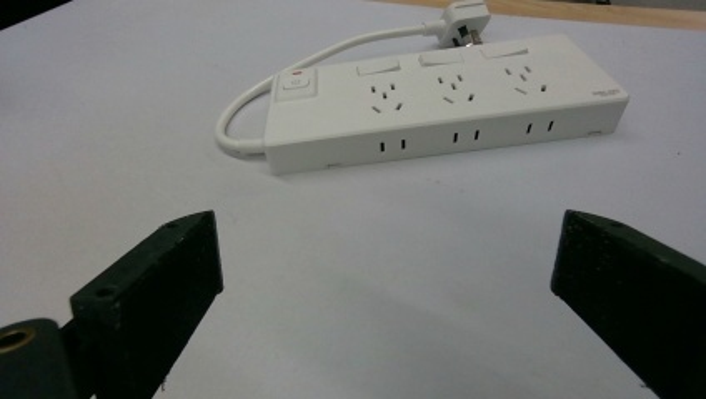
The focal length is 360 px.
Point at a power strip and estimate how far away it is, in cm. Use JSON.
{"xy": [442, 100], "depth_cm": 22.1}
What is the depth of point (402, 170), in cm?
21.9
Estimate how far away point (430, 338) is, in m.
0.151
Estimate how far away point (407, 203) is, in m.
0.201
